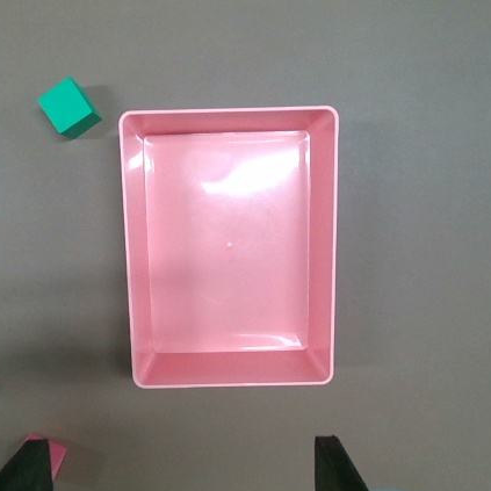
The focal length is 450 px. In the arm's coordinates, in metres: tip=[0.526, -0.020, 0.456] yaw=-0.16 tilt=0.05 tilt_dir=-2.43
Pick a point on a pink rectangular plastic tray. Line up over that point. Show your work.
Pink rectangular plastic tray: at (230, 369)
Going straight down, the gripper lands at: (213, 271)
Offset right in the image: about 0.022 m
Offset up in the image: about -0.121 m
Image right, in the arm's axes = (cos(yaw), sin(yaw)) = (cos(-0.16), sin(-0.16)) = (0.987, -0.159)
Image up, in the arm's axes = (-sin(yaw), cos(yaw)) = (0.159, 0.987)
Move = offset right * image right + offset up * image up = 0.022 * (0.987, -0.159) + (-0.121) * (0.159, 0.987) = (0.002, -0.123) m
Goal = tip + move = (0.526, -0.020) + (0.002, -0.123) = (0.528, -0.143) m
Distance to move = sqrt(0.002^2 + (-0.123)^2) = 0.123 m
Lined up before the move (within 0.02 m)? 0.123 >= 0.02, so no
